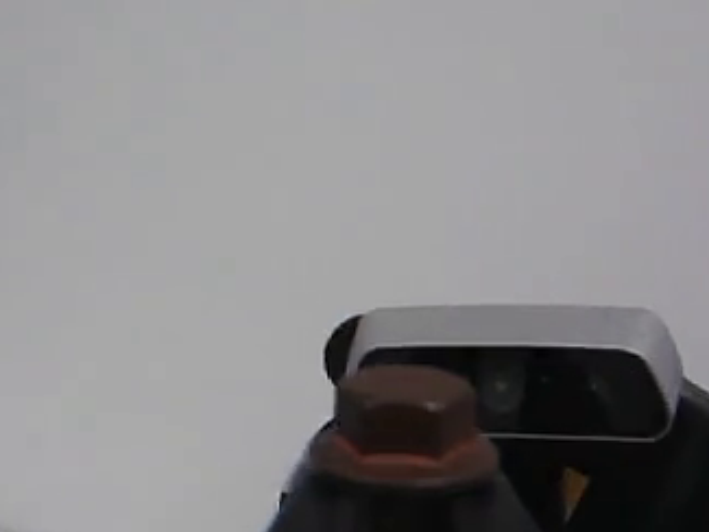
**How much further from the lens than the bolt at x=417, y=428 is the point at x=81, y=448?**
About 66.9 cm.

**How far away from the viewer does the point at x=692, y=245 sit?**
About 67.0 cm.

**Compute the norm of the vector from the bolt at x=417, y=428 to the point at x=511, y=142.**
About 58.1 cm.

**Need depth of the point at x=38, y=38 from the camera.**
About 72.2 cm.

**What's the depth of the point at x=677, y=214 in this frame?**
About 66.8 cm.

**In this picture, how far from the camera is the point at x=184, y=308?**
About 74.3 cm.

